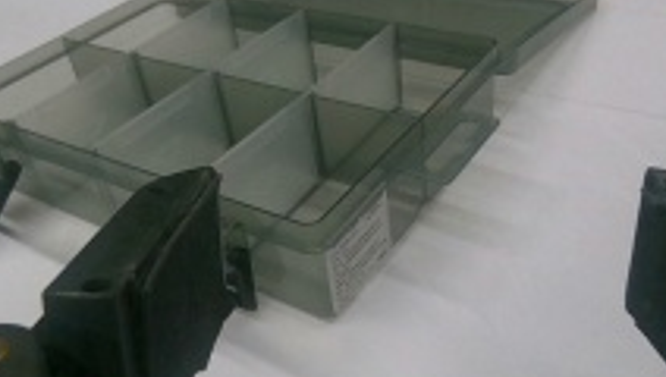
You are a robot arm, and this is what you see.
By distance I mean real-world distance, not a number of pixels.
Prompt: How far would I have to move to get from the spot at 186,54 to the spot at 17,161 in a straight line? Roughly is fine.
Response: around 4 inches

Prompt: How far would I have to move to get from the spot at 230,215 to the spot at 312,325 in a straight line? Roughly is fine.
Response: around 2 inches

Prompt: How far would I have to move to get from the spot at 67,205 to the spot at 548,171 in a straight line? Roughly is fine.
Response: around 8 inches

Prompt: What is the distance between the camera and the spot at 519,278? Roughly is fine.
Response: around 9 inches

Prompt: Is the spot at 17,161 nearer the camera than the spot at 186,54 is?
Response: yes

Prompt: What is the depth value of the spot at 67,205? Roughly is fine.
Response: around 11 inches

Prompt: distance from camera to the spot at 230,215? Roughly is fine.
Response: around 8 inches

